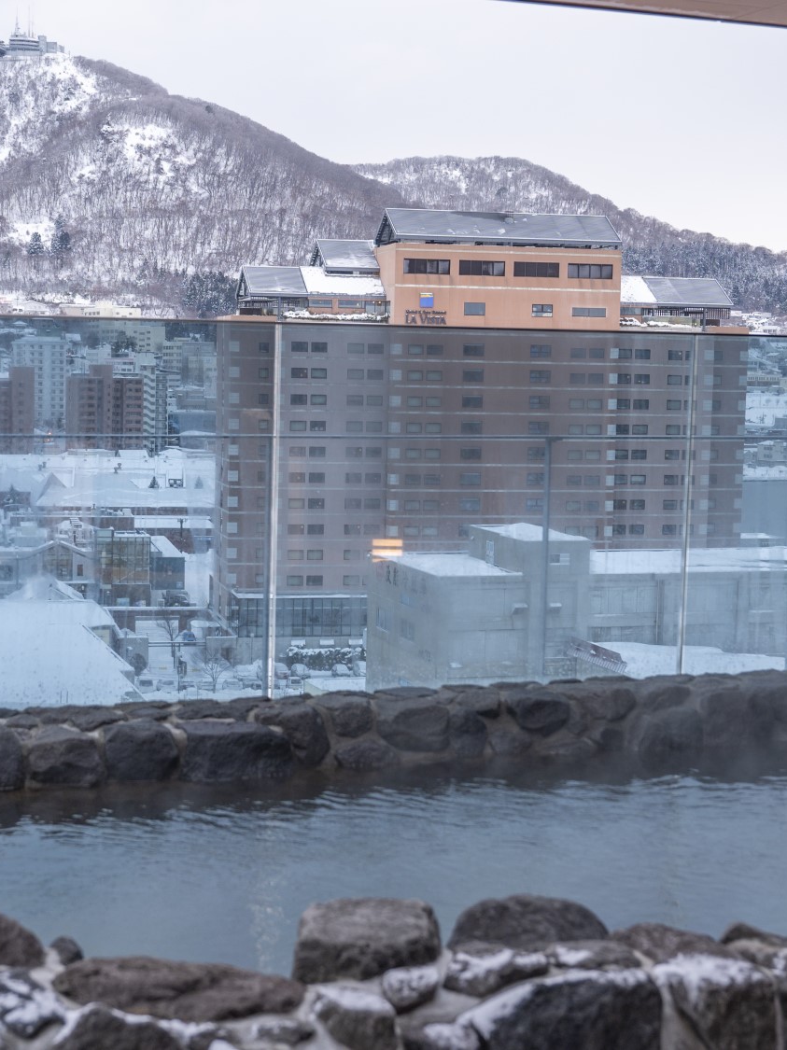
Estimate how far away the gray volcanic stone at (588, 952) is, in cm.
240.2
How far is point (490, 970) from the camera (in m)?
2.34
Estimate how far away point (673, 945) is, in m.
2.53
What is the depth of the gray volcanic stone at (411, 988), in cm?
229.3
